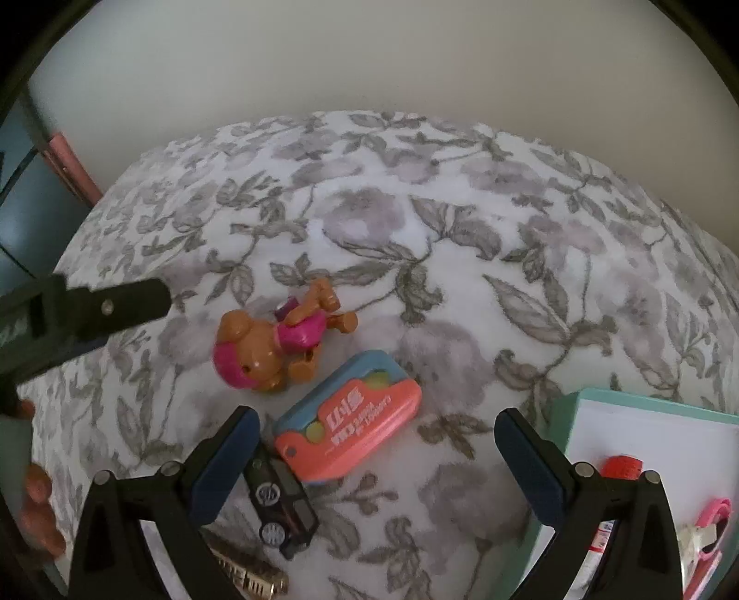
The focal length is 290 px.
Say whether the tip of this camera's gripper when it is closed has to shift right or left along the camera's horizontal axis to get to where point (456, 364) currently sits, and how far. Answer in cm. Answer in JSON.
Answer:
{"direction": "right", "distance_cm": 4.1}

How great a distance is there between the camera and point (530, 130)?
0.787 feet

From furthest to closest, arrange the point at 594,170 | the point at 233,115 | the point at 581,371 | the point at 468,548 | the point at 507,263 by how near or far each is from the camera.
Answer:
the point at 233,115 > the point at 594,170 > the point at 507,263 > the point at 581,371 > the point at 468,548

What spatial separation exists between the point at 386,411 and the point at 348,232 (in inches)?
4.67

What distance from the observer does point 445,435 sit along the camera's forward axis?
0.130 meters

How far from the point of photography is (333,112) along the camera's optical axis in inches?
11.36

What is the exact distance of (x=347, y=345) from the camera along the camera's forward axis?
0.509ft

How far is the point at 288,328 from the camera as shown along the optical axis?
129 mm

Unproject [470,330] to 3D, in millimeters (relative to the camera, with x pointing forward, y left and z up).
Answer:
(149, -52, -3)

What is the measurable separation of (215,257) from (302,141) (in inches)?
6.91

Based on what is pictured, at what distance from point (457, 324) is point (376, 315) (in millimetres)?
45

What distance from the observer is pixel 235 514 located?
0.120 m

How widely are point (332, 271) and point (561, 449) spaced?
6.32 inches

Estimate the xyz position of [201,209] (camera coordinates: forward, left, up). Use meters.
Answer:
(0.237, 0.179, 0.120)

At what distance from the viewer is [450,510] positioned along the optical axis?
113 millimetres

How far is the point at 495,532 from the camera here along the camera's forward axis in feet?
0.341

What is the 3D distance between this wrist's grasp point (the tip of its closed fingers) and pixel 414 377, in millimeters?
26

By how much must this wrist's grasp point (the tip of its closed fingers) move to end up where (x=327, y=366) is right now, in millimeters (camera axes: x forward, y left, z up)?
(22, 27, 14)

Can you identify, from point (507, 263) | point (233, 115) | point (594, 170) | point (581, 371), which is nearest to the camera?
point (581, 371)

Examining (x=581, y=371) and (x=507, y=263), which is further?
(x=507, y=263)

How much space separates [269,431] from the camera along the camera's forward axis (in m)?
0.140

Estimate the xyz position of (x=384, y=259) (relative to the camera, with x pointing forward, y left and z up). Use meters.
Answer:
(0.174, -0.006, 0.041)

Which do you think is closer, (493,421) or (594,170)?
(493,421)

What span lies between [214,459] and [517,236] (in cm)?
19.0

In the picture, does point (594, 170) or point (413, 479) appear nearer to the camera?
point (413, 479)

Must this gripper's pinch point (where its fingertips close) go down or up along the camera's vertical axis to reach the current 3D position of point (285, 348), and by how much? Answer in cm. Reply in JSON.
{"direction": "up", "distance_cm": 2.5}

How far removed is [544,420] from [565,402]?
0.83 inches
